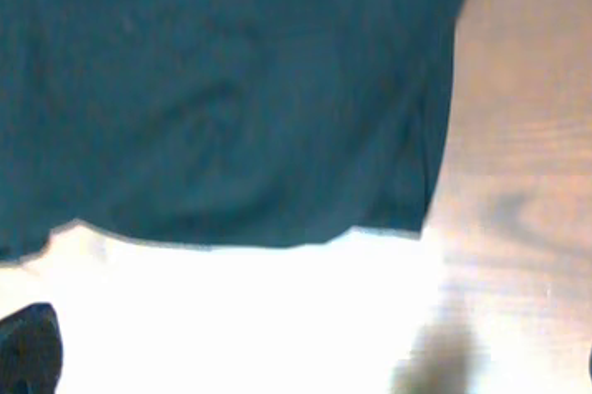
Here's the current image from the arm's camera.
How far are you from the black fabric at pixel (126, 45)? Measure from the fingertips.
[1] 7.5 inches
[2] 15.6 inches
Answer:
[2] 15.6 inches
